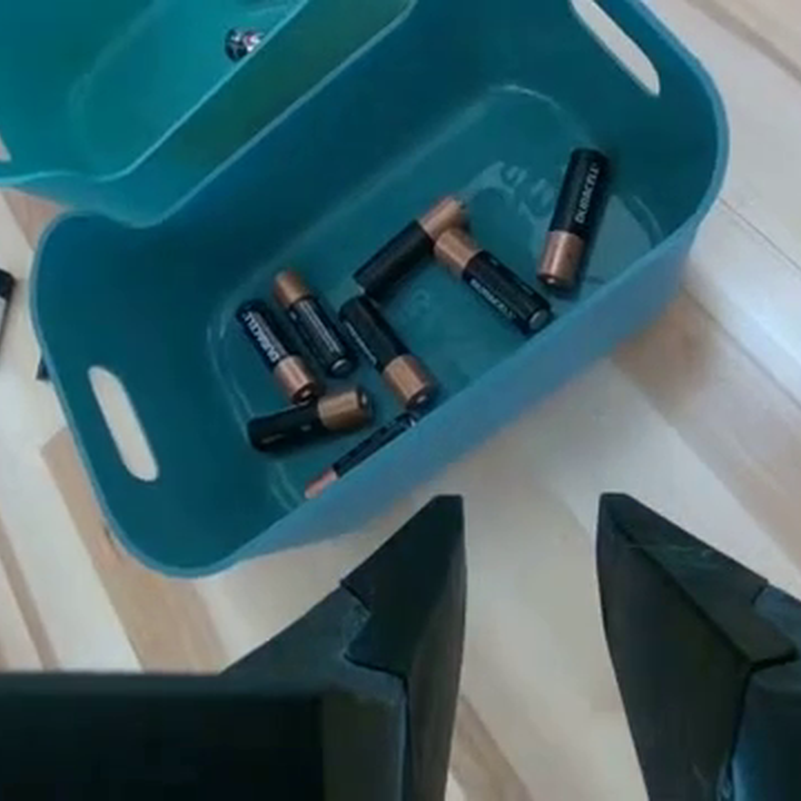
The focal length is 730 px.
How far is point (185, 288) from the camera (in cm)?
29.0
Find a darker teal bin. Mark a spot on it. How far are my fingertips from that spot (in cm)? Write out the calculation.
Where the fingertips would meet: at (521, 531), depth ~ 10.9 cm
Darker teal bin: at (488, 87), depth ~ 28.0 cm
Ahead = object depth - fingertip depth = 28.0 - 10.9 = 17.1 cm
Right of the fingertips ~ 0.4 cm
Down from the fingertips ~ -14.2 cm
Total distance = sqrt(ahead**2 + right**2 + down**2) = sqrt(17.1**2 + 0.4**2 + (-14.2)**2) = 22.2 cm
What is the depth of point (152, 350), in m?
0.275
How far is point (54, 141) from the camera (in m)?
0.346
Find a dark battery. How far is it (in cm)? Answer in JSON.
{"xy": [277, 352], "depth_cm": 28.2}
